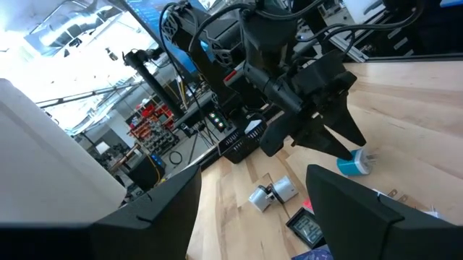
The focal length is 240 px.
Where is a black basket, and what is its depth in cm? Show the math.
Position in the image: (240, 144)
Endpoints: (224, 156), (265, 123)
Apparent size = √((265 - 224)² + (156 - 123)²) = 53 px
Physical size ≈ 13.9 cm
Depth = focal length · physical size / apparent size = 240 · 13.9 / 53 = 62.9 cm
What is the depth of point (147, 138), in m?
4.11
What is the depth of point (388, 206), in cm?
6.6
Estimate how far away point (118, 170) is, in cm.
409.6
